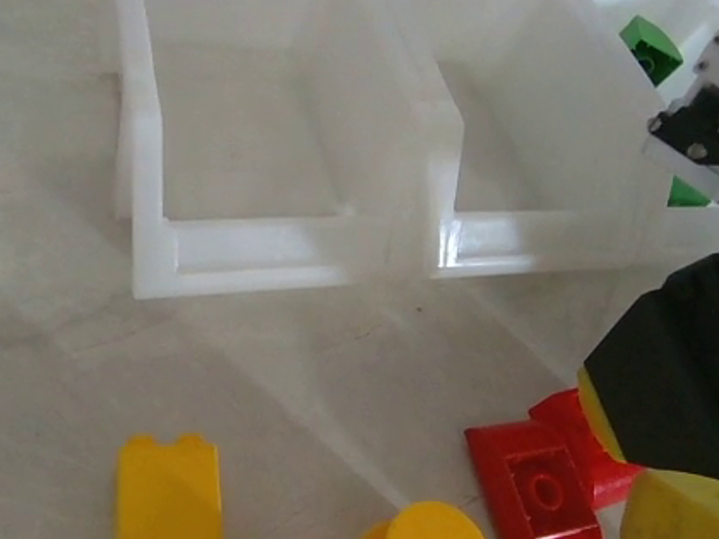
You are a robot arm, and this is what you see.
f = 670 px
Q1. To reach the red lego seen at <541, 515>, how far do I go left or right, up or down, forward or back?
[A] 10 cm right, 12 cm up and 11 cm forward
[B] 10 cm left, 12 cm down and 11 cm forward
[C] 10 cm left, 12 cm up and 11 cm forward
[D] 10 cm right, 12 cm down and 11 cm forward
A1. D

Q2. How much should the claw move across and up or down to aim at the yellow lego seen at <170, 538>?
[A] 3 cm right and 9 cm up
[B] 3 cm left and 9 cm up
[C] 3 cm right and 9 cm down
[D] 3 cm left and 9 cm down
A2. D

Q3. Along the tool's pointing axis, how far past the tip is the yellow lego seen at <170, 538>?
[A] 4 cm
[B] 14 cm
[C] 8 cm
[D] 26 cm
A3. C

